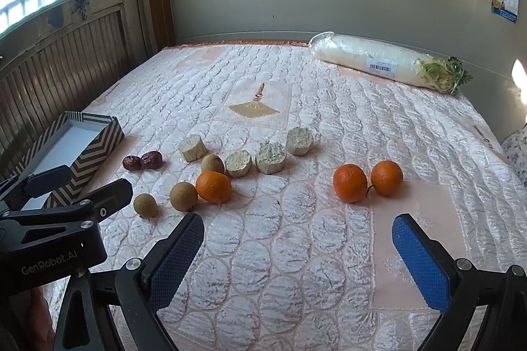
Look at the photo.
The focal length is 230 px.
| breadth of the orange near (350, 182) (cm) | 3.0 |
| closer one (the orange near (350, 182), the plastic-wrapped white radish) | orange |
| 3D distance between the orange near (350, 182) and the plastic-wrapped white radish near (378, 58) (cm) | 29.9 |
